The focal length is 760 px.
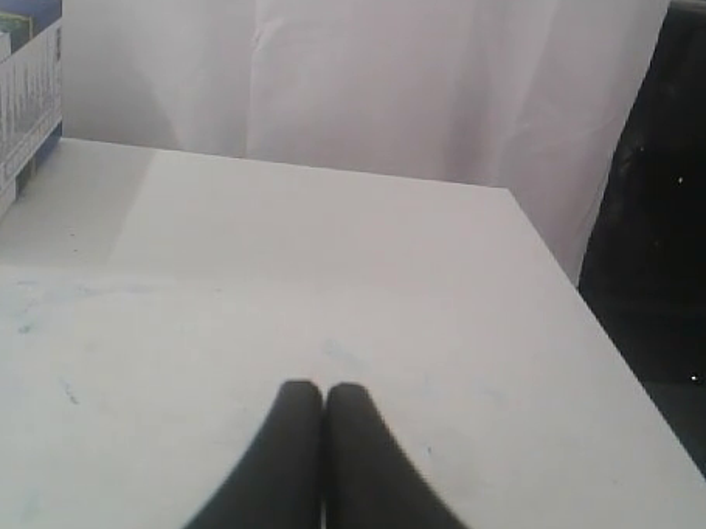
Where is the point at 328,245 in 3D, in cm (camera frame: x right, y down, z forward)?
(-2.0, -1.5, 62.1)

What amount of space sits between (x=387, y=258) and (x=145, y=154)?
0.278m

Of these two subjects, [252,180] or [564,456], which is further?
[252,180]

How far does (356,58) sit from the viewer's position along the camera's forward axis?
2.624 feet

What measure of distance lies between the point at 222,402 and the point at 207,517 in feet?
1.182

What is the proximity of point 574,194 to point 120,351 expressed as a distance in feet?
1.979

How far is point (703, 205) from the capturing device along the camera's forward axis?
4.355 feet

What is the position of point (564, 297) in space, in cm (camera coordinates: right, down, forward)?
(16.3, 2.5, 60.4)

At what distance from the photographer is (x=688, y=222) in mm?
1344

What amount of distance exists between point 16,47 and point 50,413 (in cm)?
29.8

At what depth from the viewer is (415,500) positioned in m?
0.082

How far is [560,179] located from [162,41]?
46.8 centimetres

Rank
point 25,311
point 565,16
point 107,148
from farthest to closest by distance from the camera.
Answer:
1. point 565,16
2. point 107,148
3. point 25,311

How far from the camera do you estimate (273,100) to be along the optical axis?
2.659 ft

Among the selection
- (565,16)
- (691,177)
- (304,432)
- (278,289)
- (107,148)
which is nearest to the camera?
(304,432)

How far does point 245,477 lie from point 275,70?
2.454 feet

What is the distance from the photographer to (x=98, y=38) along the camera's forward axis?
2.511 feet

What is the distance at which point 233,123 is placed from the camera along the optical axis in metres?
0.820

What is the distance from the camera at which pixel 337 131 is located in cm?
83.6

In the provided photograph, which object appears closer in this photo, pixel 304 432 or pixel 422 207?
pixel 304 432

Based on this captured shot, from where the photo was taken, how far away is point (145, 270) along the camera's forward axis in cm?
54.3

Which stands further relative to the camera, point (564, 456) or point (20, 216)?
point (20, 216)

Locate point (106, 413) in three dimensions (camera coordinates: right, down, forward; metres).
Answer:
(-0.132, 0.079, 0.408)
